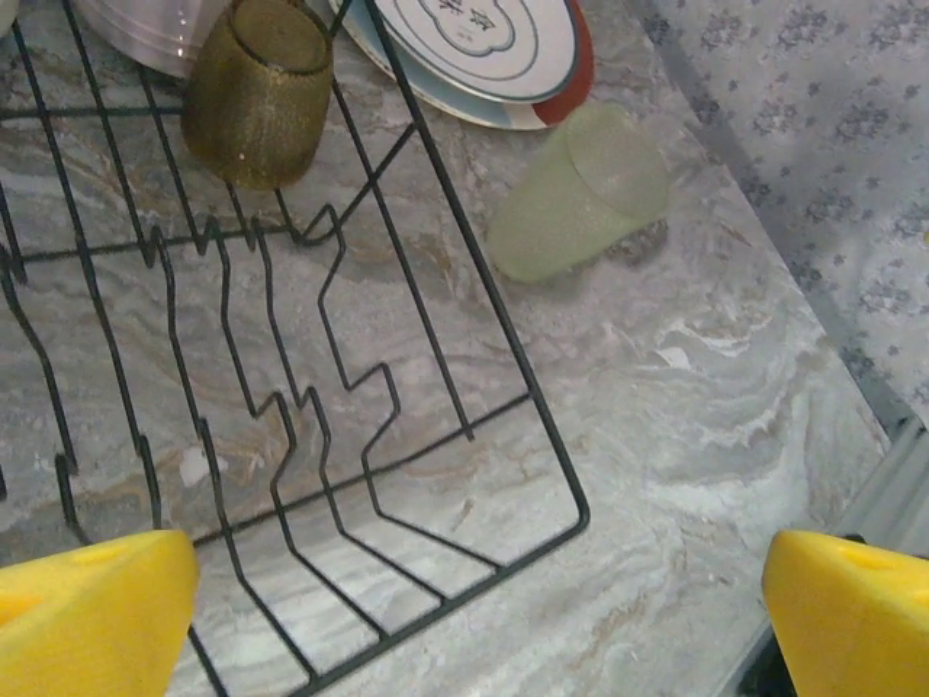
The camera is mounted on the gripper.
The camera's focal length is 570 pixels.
**Question:** Toward which side of the picture must the rack located at (160, 246) be pushed to come into line with the gripper?
**Answer:** right

**Question:** From the wrist camera's view, toward which side should the amber textured cup be moved to get in line with the gripper?
**Answer:** right

**Question:** Moving the rack located at (160, 246) toward the amber textured cup: up or down, as seen in the picture?
**Answer:** up

**Question:** In the direction the gripper is pointing, would moving 500 millimeters leave the fingertips short of the rack located at (160, 246)?
**Answer:** nope

